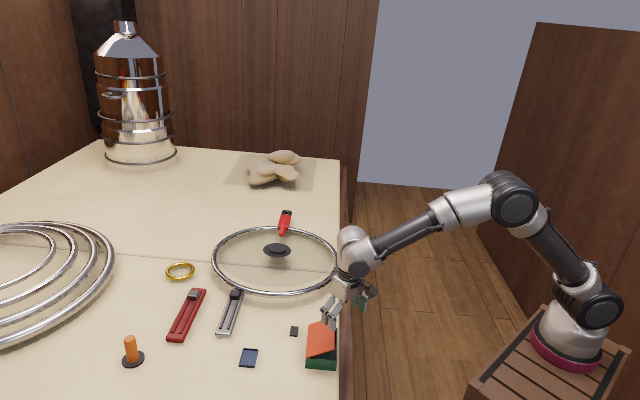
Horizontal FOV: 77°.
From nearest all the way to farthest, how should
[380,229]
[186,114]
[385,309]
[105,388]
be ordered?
[105,388], [385,309], [186,114], [380,229]

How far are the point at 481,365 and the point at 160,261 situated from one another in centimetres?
176.5

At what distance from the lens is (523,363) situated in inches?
43.90

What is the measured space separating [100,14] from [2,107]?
2.996ft

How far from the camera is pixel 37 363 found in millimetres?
1099

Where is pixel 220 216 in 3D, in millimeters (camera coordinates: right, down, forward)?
(-471, 78, 1896)

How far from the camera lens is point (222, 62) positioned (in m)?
2.95

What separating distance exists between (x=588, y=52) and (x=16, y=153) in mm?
3254

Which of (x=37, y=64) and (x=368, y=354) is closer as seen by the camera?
(x=368, y=354)

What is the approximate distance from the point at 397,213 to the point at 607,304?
8.930 ft

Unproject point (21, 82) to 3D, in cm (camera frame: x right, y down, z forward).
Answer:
(-171.4, -67.5, 229.9)

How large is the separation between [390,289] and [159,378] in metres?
1.88

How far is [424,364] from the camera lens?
2.17 m

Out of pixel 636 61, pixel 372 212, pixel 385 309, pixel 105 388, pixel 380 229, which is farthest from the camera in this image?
pixel 372 212

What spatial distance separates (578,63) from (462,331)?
167.9 cm

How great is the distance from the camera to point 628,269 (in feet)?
5.78

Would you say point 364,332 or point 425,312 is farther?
point 425,312

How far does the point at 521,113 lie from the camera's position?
287.6 centimetres

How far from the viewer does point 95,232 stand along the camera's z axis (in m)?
1.61

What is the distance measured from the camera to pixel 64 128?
2.71 meters

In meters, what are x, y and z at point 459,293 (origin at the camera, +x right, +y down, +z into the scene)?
(0.955, 0.640, 2.739)

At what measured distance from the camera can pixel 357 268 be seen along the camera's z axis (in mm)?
944

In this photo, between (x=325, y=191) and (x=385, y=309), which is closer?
(x=325, y=191)
